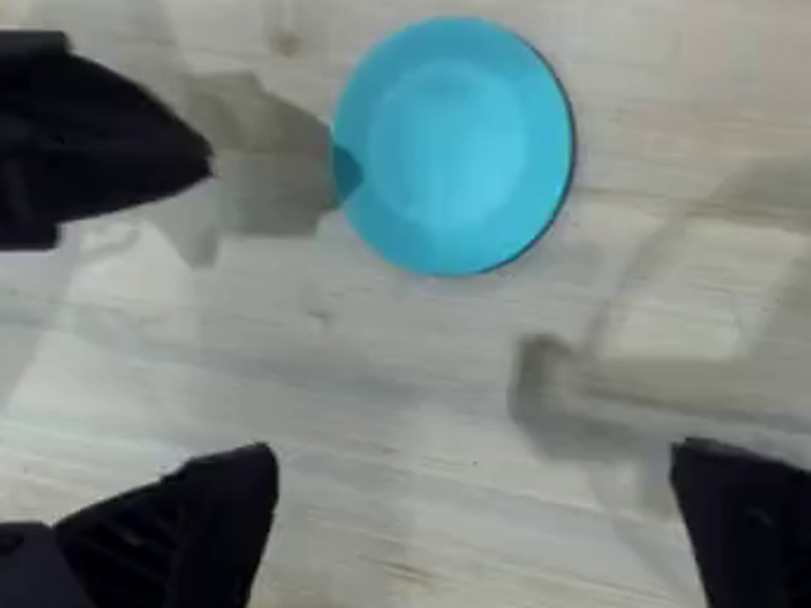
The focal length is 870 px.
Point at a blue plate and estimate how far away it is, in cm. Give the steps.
Pixel: (450, 124)
Opposite edges: (334, 146), (573, 146)
Apparent span = 573 - 334 = 239 px
Physical span ≈ 11.4 cm
Depth = focal length × physical span / apparent span = 870 × 11.4 / 239 = 41.5 cm
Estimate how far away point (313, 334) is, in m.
0.439
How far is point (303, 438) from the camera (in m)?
0.452
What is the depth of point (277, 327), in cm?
44.4
